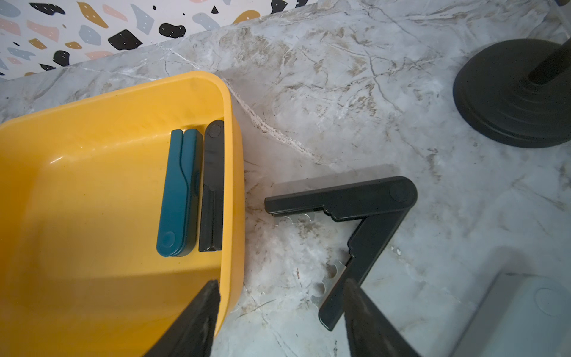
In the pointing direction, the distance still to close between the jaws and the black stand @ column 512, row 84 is 6.0 inches.
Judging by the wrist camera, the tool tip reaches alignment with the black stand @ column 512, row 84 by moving up.
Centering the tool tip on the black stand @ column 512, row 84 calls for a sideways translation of 8.9 inches to the right.
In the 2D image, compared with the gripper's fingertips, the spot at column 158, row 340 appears lower.
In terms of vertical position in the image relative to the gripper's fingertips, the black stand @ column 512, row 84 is further up.
